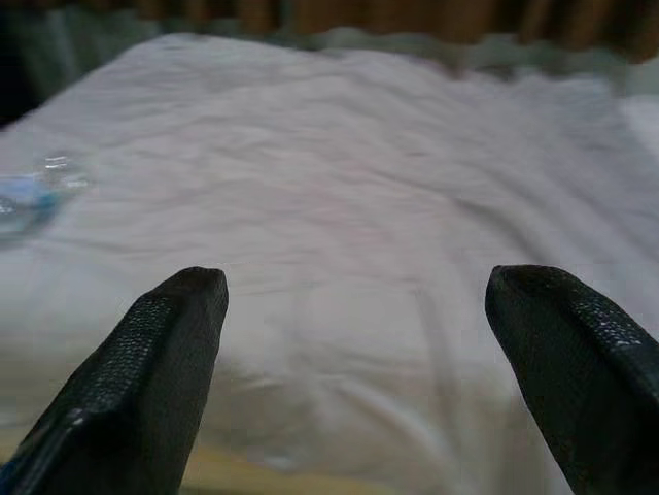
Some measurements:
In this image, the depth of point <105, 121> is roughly 78.8cm.
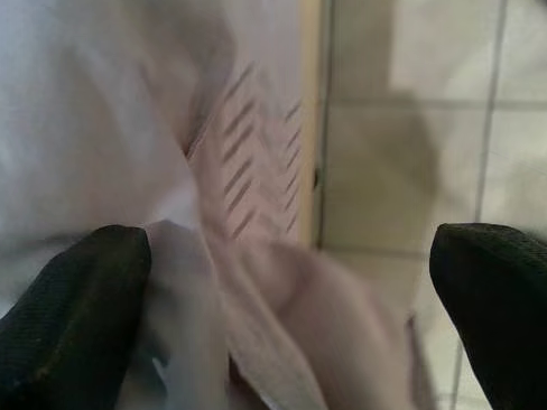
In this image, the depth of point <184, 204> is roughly 10.8cm.
